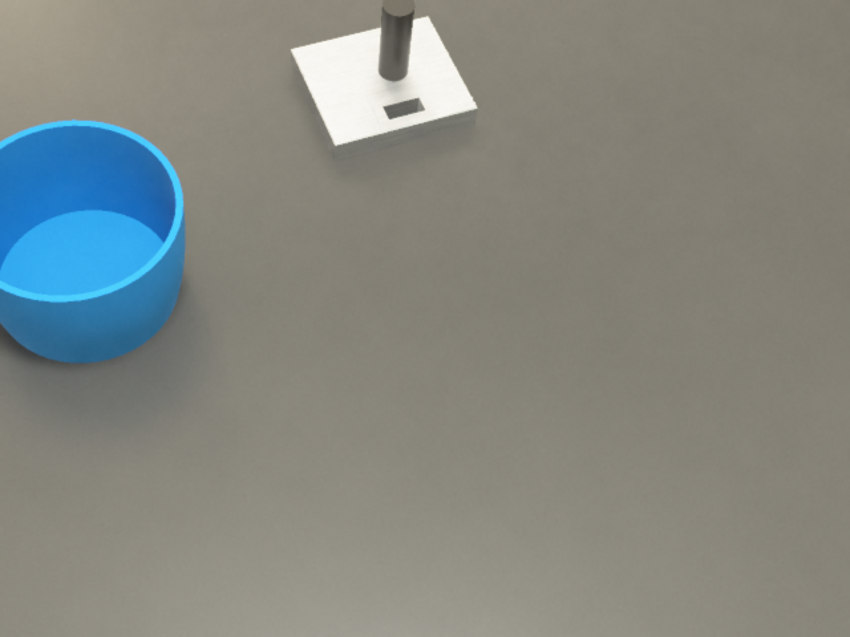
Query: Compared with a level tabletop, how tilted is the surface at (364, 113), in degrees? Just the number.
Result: 0
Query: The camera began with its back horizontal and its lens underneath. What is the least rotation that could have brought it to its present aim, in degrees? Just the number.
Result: 32
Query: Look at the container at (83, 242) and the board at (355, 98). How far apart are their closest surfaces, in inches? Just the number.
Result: 2.9
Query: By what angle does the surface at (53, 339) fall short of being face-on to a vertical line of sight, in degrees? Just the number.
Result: 84
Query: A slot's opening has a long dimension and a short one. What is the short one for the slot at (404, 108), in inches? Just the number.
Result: 0.3
